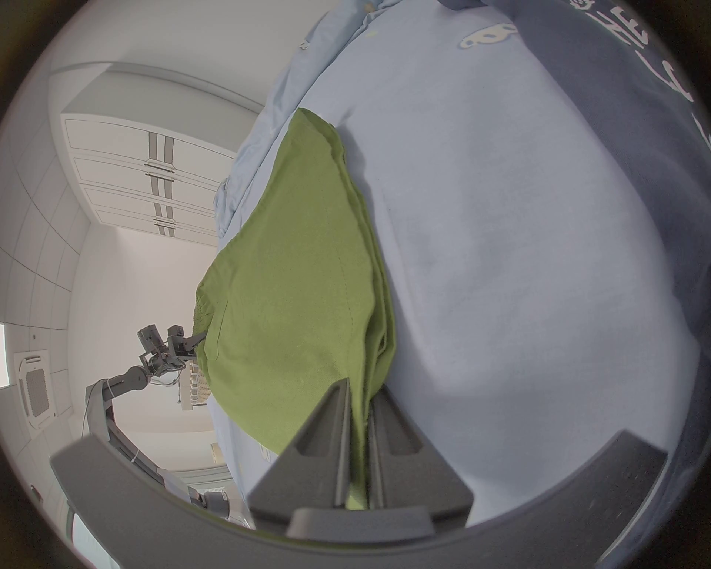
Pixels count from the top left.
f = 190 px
Estimate the true distance between pixel (413,377) and pixel (396,198). (Unit: inches)

3

Given 6 inches, is pixel (413,377) nearer the camera than that? Yes or no?

yes

Does pixel (343,269) or pixel (283,360) sit farther from the camera?

pixel (283,360)

farther from camera: pixel (372,160) or pixel (460,429)?

pixel (372,160)

Report the depth value at pixel (400,217). (Unit: inches)

3

